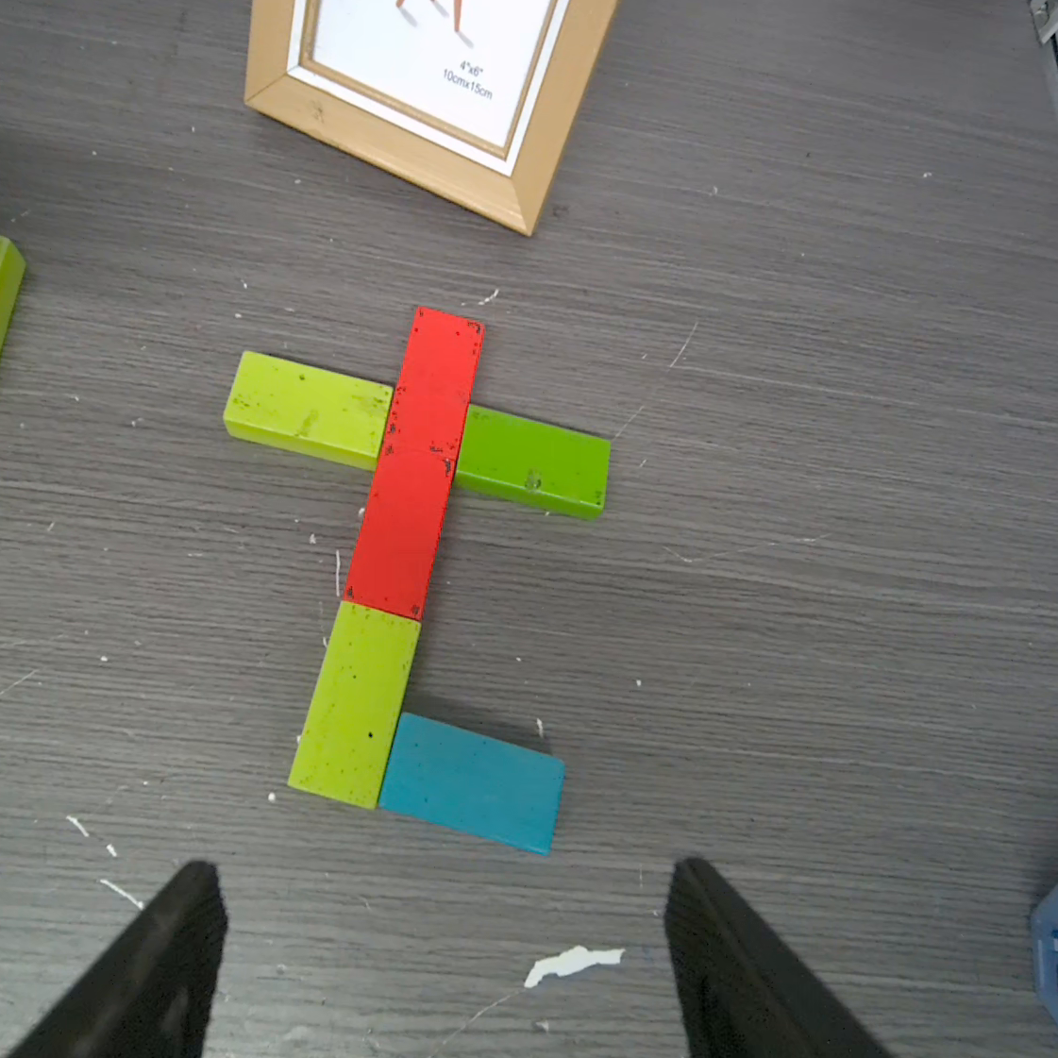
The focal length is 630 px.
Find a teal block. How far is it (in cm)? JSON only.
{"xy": [461, 780], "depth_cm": 20.7}
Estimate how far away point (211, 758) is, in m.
0.214
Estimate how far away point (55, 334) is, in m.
0.253
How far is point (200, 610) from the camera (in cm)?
22.7
